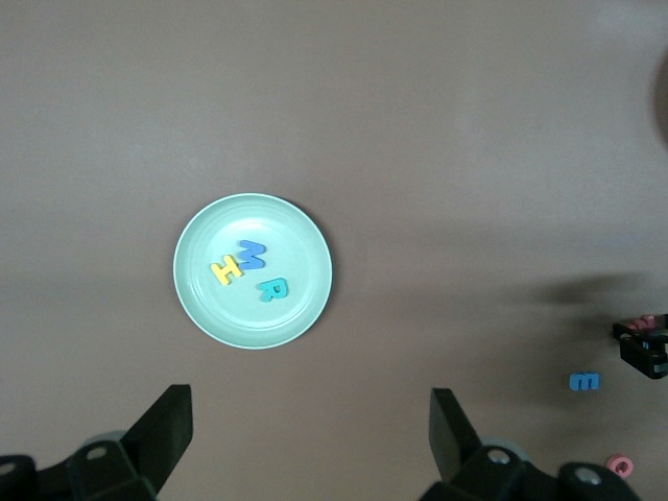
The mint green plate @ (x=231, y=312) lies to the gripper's left.
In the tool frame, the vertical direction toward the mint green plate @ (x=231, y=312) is down.
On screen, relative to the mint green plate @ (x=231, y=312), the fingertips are lower.
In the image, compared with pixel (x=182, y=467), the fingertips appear higher.
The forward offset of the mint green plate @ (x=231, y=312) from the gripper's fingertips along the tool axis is 36.7 cm.
